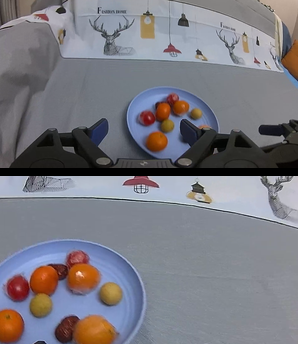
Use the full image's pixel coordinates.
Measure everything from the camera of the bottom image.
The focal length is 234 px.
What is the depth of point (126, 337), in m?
0.229
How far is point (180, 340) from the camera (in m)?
0.250
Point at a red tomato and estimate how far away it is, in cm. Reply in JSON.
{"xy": [18, 287], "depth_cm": 25.6}
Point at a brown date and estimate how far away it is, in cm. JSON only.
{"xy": [65, 329], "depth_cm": 22.9}
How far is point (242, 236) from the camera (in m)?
0.404
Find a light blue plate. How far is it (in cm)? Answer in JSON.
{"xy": [140, 296], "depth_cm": 26.7}
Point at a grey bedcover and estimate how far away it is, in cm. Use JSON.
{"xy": [236, 274], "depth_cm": 33.1}
